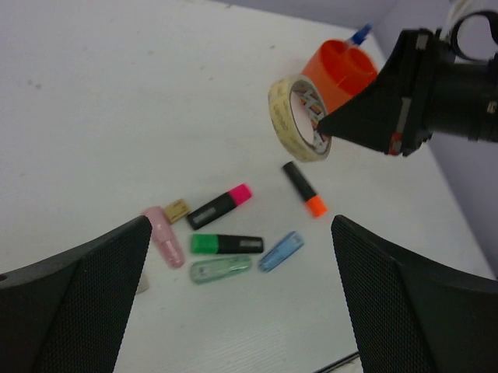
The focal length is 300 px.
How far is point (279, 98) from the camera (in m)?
0.254
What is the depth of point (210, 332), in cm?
37.5
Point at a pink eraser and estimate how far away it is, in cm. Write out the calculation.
Pixel: (163, 236)
Edge pixels: (149, 207), (178, 267)
Apparent size = √((178 − 149)² + (267 − 207)²) = 67 px
Real size ≈ 8.7 cm
Distance = focal length × real size ÷ apparent size = 300 × 8.7 ÷ 67 = 39.0 cm
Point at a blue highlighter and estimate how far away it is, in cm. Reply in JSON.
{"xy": [292, 241], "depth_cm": 46.0}
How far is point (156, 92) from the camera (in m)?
0.481
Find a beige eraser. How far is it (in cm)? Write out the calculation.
Pixel: (179, 209)
Edge pixels: (167, 216), (186, 204)
Apparent size = √((186 − 167)² + (216 − 204)²) = 22 px
Real size ≈ 3.1 cm
Distance = focal length × real size ÷ apparent size = 300 × 3.1 ÷ 22 = 42.3 cm
